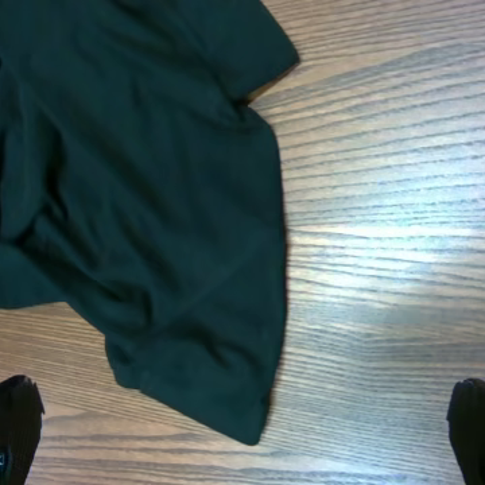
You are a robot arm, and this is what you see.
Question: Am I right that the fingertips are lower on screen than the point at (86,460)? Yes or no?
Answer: No.

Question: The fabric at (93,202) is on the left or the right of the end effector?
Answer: Left.

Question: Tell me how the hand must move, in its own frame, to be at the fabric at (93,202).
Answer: Left 5.2 in / down 2.2 in / forward 11.3 in.

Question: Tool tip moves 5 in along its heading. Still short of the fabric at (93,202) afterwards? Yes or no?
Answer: Yes.

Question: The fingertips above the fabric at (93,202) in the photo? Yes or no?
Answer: No.

